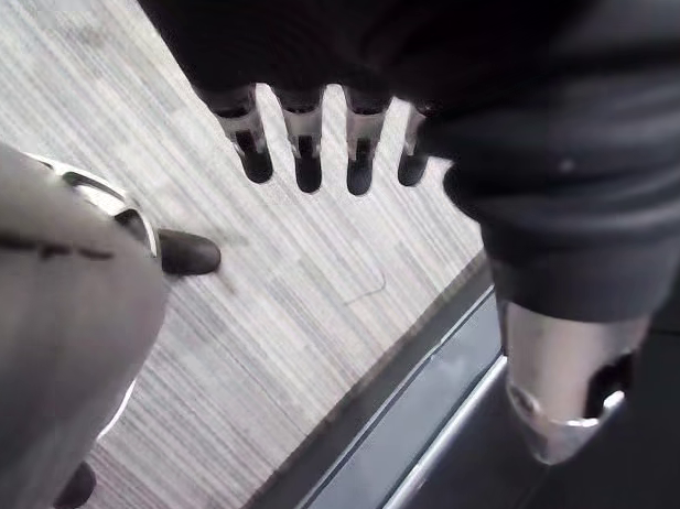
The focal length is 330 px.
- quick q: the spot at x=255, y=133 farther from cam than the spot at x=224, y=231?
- No
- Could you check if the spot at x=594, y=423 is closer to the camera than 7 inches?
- Yes
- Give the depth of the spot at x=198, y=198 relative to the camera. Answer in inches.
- I'd say 21.8 inches.
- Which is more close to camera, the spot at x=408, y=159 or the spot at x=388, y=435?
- The spot at x=408, y=159 sits closer.
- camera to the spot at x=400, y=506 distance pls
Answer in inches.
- That's 18.7 inches.
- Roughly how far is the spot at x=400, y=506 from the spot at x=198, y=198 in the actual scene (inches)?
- Roughly 22.1 inches in a straight line.
